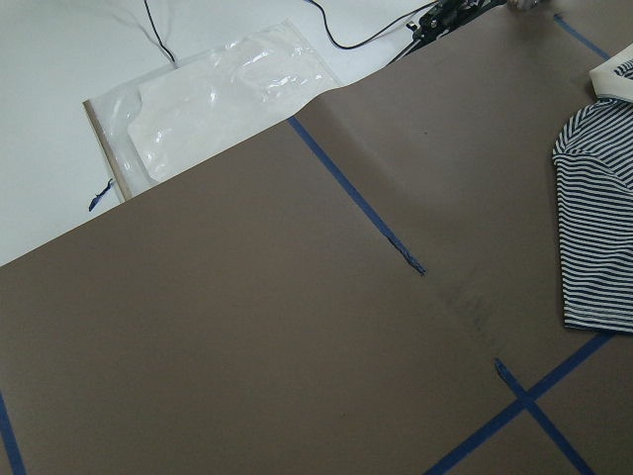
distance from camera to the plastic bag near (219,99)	28.5 inches
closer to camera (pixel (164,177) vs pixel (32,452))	Pixel (32,452)
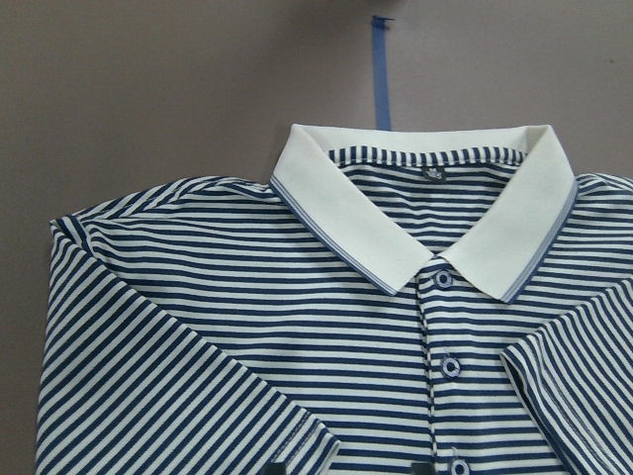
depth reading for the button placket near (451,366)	10.1 inches
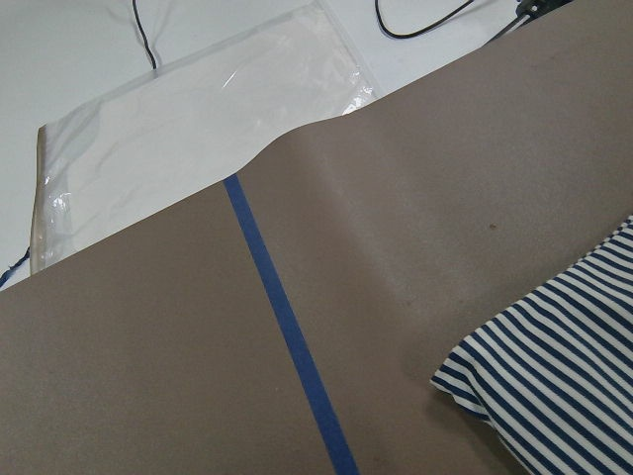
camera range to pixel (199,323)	10.4 inches
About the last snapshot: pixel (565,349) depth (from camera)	7.9 inches
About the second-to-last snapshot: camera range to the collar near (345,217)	11.0 inches
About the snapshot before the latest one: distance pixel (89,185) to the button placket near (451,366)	9.3 inches
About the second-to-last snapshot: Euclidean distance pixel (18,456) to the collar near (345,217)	8.2 inches
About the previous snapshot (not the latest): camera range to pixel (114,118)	11.7 inches
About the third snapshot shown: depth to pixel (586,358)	7.7 inches
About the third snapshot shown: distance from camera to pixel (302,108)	18.2 inches
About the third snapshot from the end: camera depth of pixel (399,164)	21.0 inches
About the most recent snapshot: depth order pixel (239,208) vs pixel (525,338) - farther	Pixel (239,208)
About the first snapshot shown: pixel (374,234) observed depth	19.4 inches
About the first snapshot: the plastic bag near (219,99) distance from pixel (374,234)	15.1 inches
